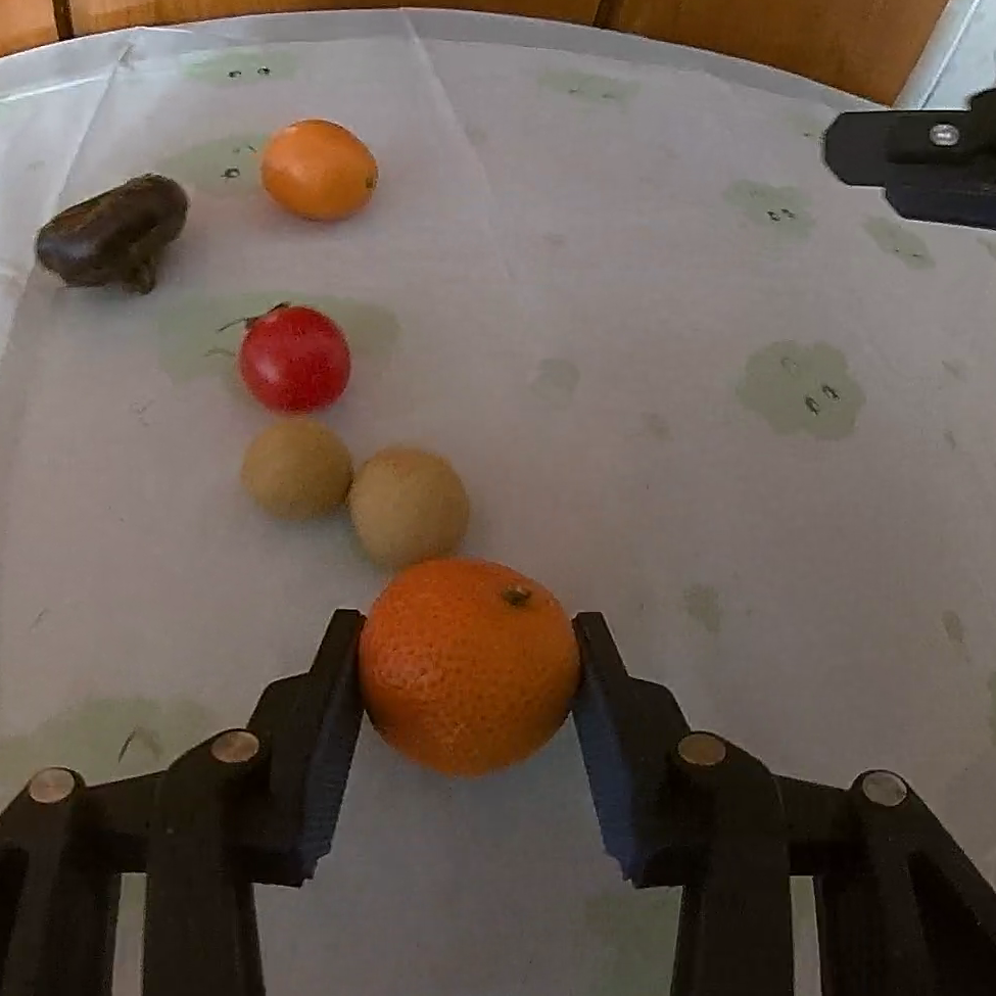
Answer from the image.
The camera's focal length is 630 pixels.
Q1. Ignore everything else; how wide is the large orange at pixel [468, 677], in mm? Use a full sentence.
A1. The real width of the large orange at pixel [468, 677] is roughly 37 millimeters.

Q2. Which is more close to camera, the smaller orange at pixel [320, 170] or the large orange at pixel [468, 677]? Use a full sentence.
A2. When the smaller orange at pixel [320, 170] and the large orange at pixel [468, 677] are compared by distance to the camera, the closer is the large orange.

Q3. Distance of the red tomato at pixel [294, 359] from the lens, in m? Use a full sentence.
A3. Relative to the camera, the red tomato at pixel [294, 359] sits at a depth of 0.14 meters.

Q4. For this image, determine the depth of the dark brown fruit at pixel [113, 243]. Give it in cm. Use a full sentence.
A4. The dark brown fruit at pixel [113, 243] has a depth from the camera of 15 centimeters.

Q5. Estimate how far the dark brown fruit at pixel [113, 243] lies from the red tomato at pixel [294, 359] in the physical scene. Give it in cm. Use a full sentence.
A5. The real-world distance between the red tomato at pixel [294, 359] and the dark brown fruit at pixel [113, 243] is approximately 7 centimeters.

